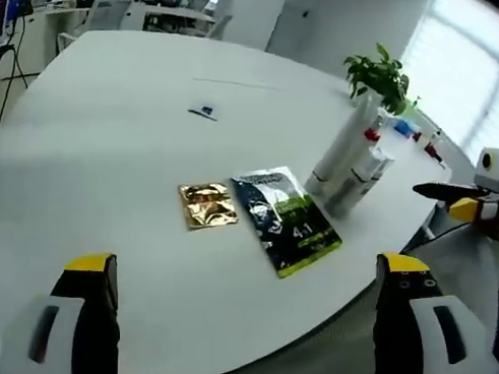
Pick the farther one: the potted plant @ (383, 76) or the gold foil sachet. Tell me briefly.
The potted plant, I'd say.
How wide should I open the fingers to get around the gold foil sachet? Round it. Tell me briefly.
0.06m wide.
